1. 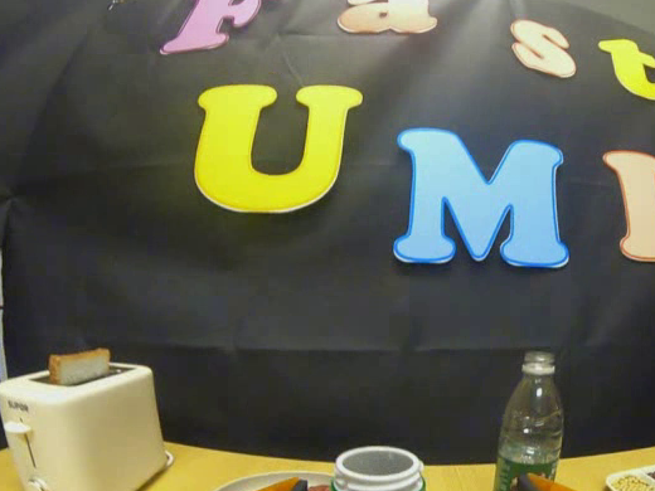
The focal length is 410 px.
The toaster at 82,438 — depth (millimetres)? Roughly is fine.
Depth: 294 mm.
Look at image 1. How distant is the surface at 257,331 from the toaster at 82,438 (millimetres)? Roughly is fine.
Roughly 412 mm in a straight line.
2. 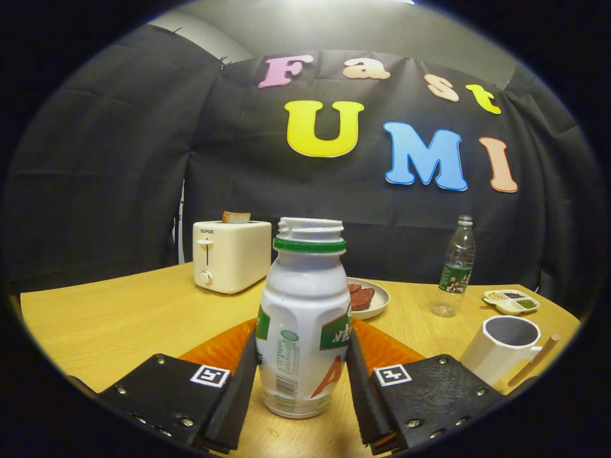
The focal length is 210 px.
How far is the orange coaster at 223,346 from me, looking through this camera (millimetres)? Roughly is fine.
Roughly 89 mm from the viewpoint.
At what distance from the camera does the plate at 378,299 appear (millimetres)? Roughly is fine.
Its depth is about 358 mm.
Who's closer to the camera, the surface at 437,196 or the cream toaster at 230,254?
The cream toaster at 230,254, I think.
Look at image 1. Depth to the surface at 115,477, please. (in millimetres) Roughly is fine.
I'd say 321 mm.
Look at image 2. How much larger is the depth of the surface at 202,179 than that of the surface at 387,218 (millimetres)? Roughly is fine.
123 mm.
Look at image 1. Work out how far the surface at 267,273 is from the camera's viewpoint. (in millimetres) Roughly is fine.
Maybe 714 mm.
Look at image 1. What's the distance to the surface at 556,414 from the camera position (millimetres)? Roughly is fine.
Estimated at 269 mm.
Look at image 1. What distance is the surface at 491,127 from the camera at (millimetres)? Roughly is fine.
Somewhere near 787 mm.
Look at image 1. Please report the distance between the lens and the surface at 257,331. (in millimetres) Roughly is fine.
The camera is 688 mm from the surface at 257,331.
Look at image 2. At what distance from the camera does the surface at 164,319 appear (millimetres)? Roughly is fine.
It's roughly 220 mm from the lens.
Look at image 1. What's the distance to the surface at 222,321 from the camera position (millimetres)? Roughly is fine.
It's 693 mm away.
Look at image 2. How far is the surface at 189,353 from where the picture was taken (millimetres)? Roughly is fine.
Around 75 mm.
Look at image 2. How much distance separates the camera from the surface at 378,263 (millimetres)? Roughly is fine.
It's about 694 mm away.
